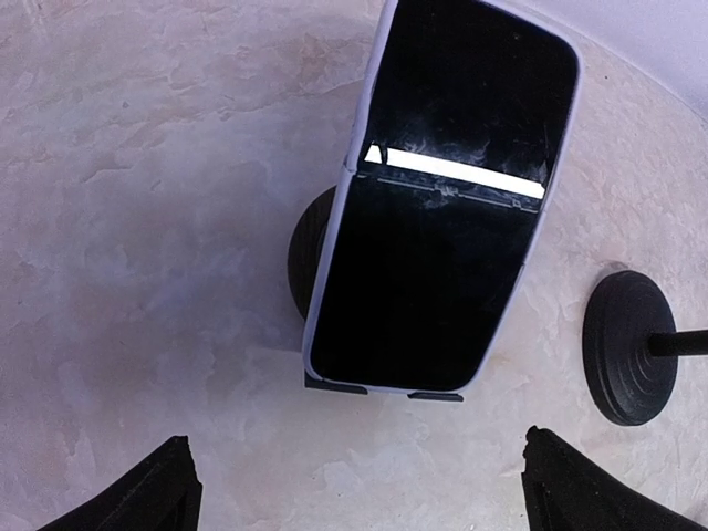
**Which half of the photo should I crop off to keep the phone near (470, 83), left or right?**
left

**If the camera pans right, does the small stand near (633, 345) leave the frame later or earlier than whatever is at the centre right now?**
later

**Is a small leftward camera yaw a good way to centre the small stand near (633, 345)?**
no

